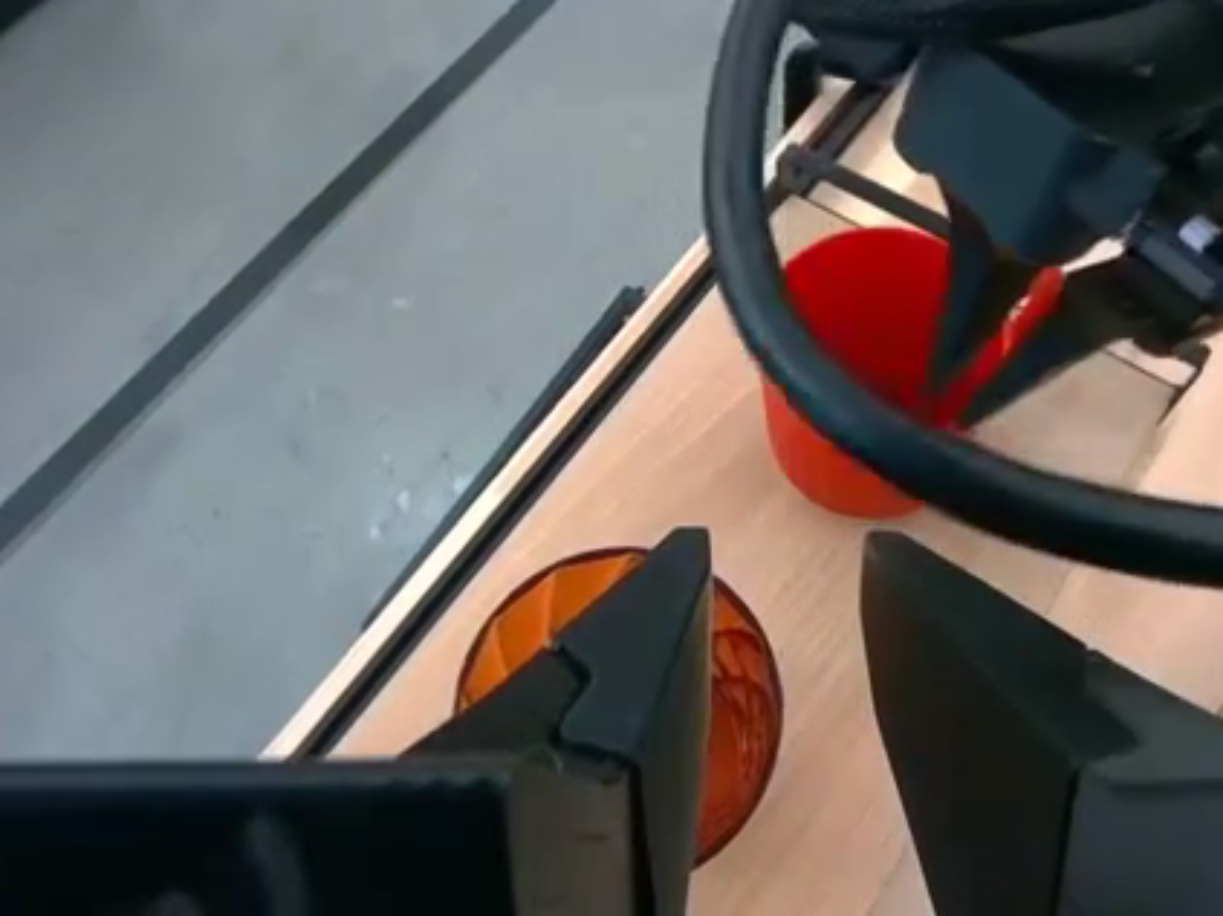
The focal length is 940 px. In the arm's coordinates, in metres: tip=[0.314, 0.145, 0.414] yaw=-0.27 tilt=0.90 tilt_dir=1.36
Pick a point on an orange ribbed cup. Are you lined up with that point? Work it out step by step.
Orange ribbed cup: pixel (741, 732)
Where the gripper would land, going straight down: (794, 845)
Error right in the image ≈ -0.014 m
Error up in the image ≈ 0.018 m
Image right, in the arm's axes = (cos(yaw), sin(yaw)) = (cos(-0.27), sin(-0.27)) = (0.964, -0.267)
Image up, in the arm's axes = (-sin(yaw), cos(yaw)) = (0.267, 0.964)
Move = error right · image right + error up · image up = -0.014 · (0.964, -0.267) + 0.018 · (0.267, 0.964) = (-0.009, 0.021) m
New position = tip + move = (0.314, 0.145) + (-0.009, 0.021) = (0.305, 0.166) m
Length of the move = √((-0.009)² + 0.021²) = 0.023 m
Lined up (within 0.02 m)? 0.023 ≥ 0.02, so no
